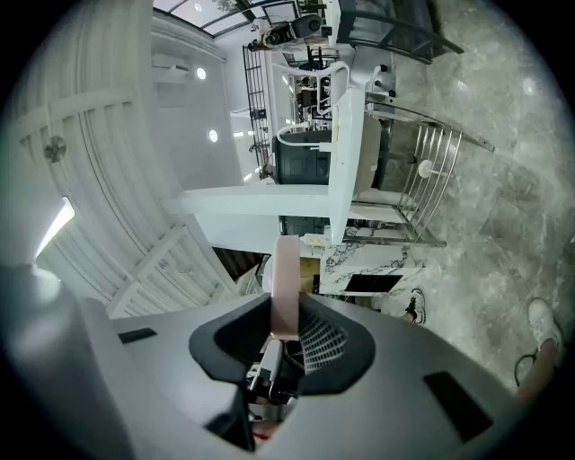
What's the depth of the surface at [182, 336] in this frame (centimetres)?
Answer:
4.4
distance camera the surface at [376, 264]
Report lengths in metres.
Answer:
0.868
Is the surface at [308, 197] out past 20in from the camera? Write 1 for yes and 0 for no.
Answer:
1
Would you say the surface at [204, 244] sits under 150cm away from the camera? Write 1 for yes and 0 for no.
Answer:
0
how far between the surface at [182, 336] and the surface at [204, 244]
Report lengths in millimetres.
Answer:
2568
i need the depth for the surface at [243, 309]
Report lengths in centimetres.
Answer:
7.7
